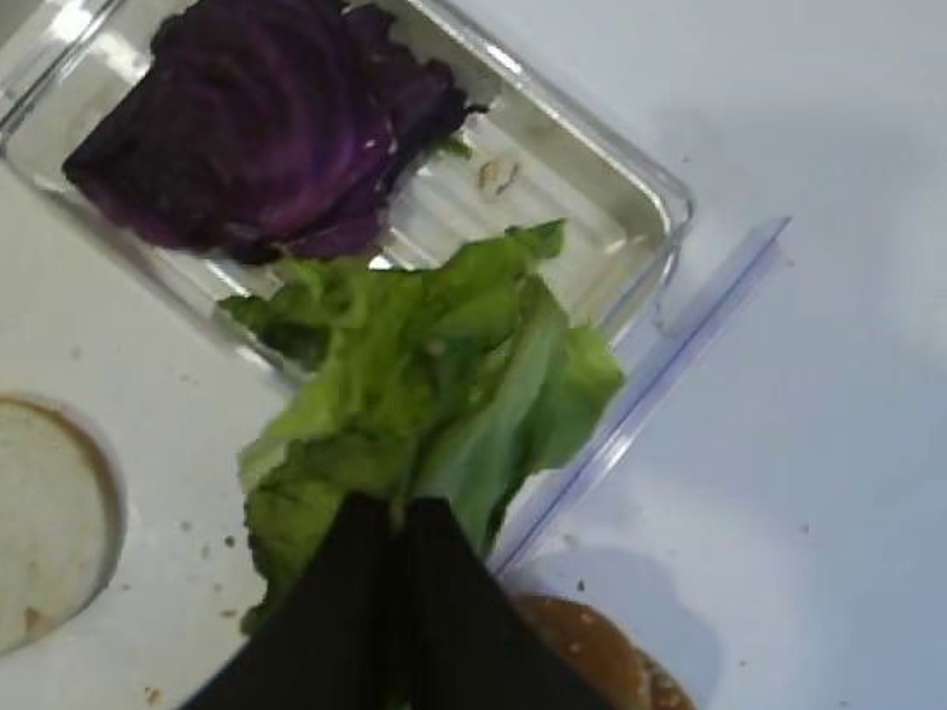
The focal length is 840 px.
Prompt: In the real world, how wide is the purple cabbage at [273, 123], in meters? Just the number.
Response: 0.104

